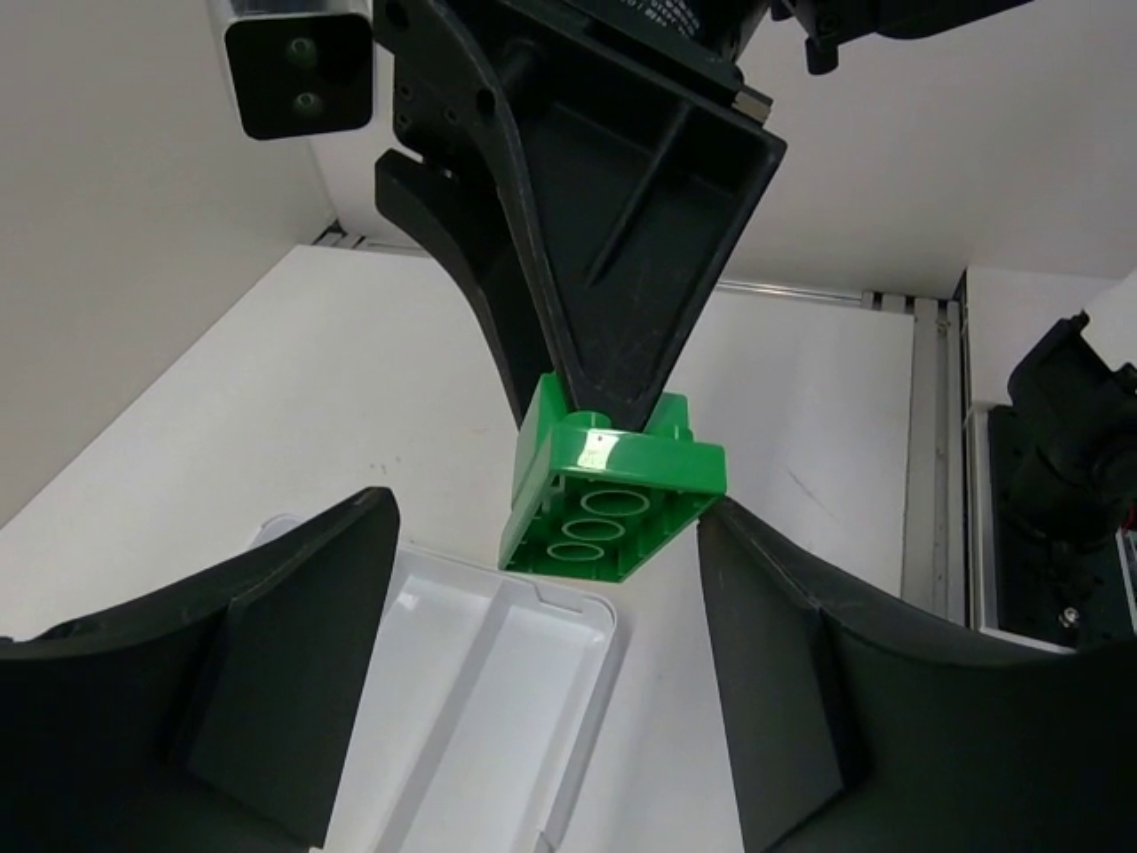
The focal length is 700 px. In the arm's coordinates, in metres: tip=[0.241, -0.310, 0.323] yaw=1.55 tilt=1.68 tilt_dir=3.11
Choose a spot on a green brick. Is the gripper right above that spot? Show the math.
Green brick: at (601, 493)
Spot straight below the gripper: (546, 539)
Offset right in the picture ≈ 0.014 m
Offset up in the picture ≈ -0.007 m (measured parallel to the ground, though from here the point appears above the landing spot)
Picture right, in the arm's axes = (cos(yaw), sin(yaw)) = (cos(1.55), sin(1.55)) = (0.021, 1.000)
Picture up, in the arm's axes = (-sin(yaw), cos(yaw)) = (-1.000, 0.021)
Move = offset right * picture right + offset up * picture up = 0.014 * (0.021, 1.000) + (-0.007) * (-1.000, 0.021) = (0.007, 0.014) m
Target = tip + move = (0.241, -0.310) + (0.007, 0.014) = (0.248, -0.296) m
Length of the move = sqrt(0.007^2 + 0.014^2) = 0.016 m
Lined up (within 0.02 m)? 0.016 < 0.02, so yes
